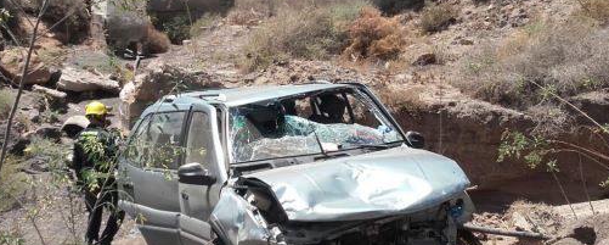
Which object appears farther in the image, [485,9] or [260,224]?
[485,9]

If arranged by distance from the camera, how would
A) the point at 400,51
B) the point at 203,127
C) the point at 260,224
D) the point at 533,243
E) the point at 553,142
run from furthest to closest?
the point at 400,51 → the point at 553,142 → the point at 533,243 → the point at 203,127 → the point at 260,224

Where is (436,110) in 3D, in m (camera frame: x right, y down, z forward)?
(1.63, -0.15, 11.62)

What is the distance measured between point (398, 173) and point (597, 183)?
17.5 feet

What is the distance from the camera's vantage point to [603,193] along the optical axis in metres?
10.7

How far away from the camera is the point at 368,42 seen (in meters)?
16.2

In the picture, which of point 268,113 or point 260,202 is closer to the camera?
point 260,202

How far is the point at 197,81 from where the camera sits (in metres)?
13.6

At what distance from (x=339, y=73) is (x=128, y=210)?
6568mm

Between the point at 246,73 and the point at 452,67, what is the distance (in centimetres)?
325

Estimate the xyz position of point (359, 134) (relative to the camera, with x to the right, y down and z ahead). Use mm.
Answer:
(420, 94, 7222)

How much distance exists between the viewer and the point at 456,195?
6.25 meters

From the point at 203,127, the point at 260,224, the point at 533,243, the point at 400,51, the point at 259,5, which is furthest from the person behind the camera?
the point at 259,5

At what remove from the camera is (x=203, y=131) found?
6.99 m

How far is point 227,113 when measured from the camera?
6.87m

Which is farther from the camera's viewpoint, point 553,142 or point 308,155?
point 553,142

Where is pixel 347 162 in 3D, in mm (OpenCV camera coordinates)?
(289, 274, 6390)

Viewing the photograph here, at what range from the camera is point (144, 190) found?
7.52m

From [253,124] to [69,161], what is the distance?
1.54 m

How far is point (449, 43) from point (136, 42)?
380 inches

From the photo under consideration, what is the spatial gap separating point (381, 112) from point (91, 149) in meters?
2.63

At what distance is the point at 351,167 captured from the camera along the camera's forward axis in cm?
628

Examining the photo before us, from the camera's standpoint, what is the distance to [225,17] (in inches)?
975
